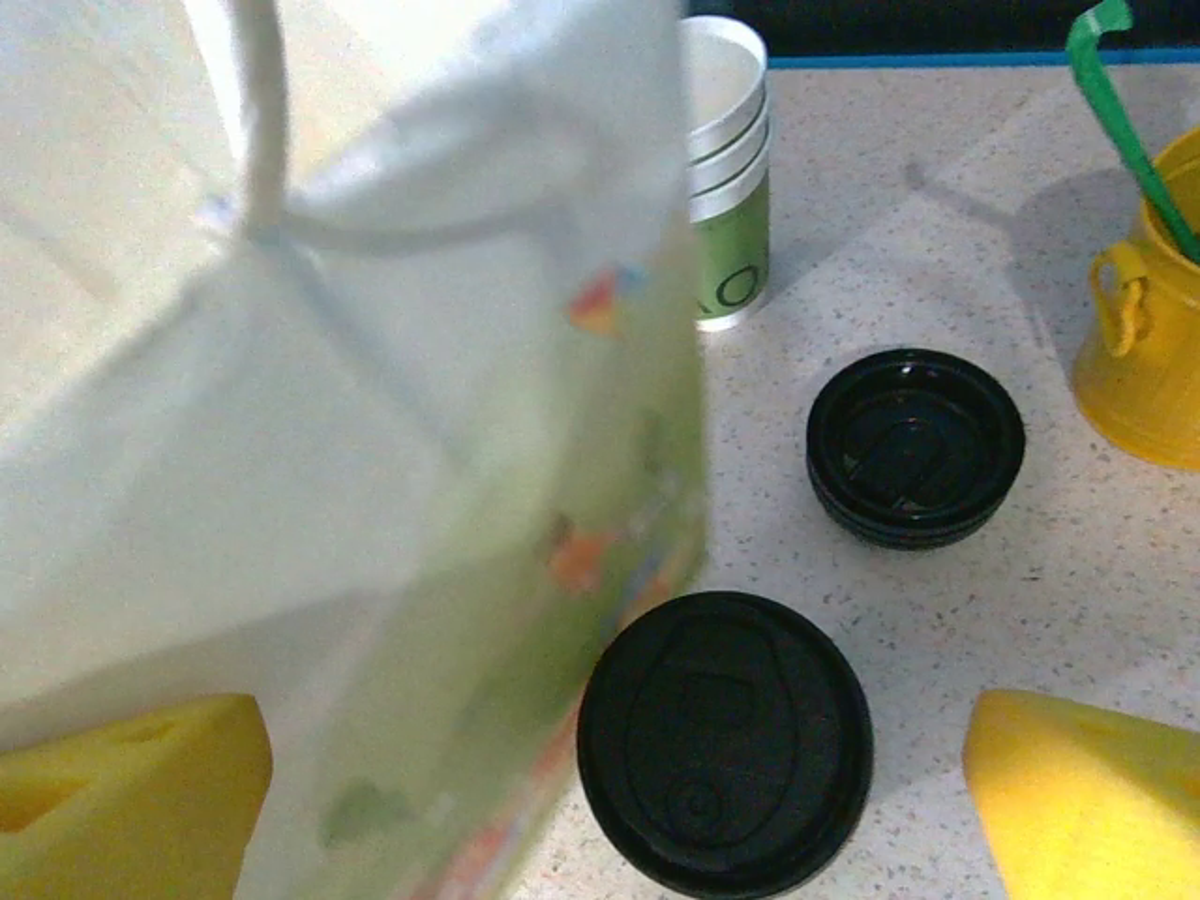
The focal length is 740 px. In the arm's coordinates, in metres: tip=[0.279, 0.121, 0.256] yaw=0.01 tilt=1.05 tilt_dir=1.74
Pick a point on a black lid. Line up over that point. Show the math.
Black lid: at (726, 750)
Spot straight below the gripper: (739, 830)
Error right in the image: about -0.002 m
Error up in the image: about 0.020 m
Image right, in the arm's axes = (cos(yaw), sin(yaw)) = (cos(0.01), sin(0.01)) = (1.000, 0.010)
Image up, in the arm's axes = (-sin(yaw), cos(yaw)) = (-0.010, 1.000)
Move = error right * image right + error up * image up = -0.002 * (1.000, 0.010) + 0.020 * (-0.010, 1.000) = (-0.002, 0.020) m
Target = tip + move = (0.279, 0.121) + (-0.002, 0.020) = (0.277, 0.141) m
Length of the move = sqrt((-0.002)^2 + 0.020^2) = 0.02010 m
Lined up before the move (within 0.02 m)? 0.02010 >= 0.02, so no
